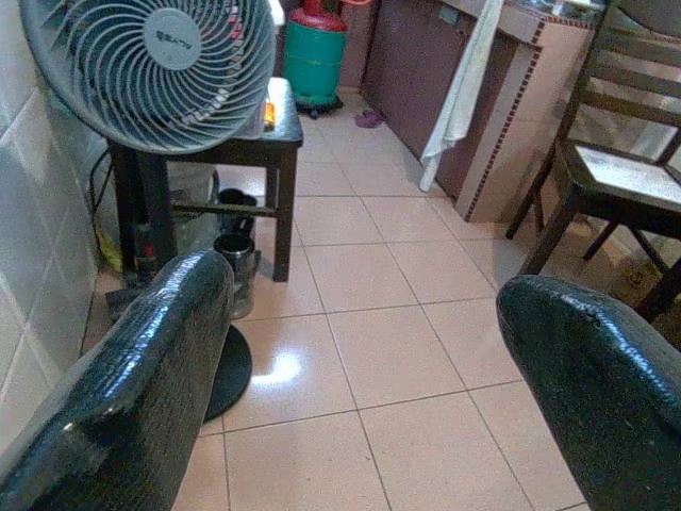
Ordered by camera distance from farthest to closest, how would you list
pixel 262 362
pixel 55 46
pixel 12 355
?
pixel 262 362 > pixel 12 355 > pixel 55 46

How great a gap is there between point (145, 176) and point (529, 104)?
3.729ft

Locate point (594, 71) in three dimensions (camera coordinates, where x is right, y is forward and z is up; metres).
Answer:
(0.697, 1.199, 0.510)

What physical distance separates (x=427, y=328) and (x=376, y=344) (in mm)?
156

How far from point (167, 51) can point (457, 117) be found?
118.5cm

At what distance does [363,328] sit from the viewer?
1.079 metres

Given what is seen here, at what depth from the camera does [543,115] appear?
1341mm

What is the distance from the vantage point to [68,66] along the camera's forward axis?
1.373 feet

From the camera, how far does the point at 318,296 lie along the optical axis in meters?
1.133

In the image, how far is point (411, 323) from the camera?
1.121 meters

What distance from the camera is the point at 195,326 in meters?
0.075

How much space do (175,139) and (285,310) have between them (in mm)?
637

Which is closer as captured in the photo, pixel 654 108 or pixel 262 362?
pixel 262 362

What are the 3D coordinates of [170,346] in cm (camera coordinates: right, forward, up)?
(-2.6, 6.6, -1.4)

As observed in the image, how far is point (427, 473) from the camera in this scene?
33.14 inches

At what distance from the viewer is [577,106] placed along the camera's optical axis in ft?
4.040

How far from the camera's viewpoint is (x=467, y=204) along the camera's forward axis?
1.532 meters

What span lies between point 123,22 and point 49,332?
1.717 ft

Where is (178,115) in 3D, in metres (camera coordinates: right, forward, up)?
(-0.191, 0.496, 0.160)

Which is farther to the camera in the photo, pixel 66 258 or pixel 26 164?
pixel 66 258

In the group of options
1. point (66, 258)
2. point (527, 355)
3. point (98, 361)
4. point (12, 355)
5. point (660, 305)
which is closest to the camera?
point (98, 361)

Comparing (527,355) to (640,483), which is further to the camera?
(527,355)

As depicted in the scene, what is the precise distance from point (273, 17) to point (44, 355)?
60.6 centimetres
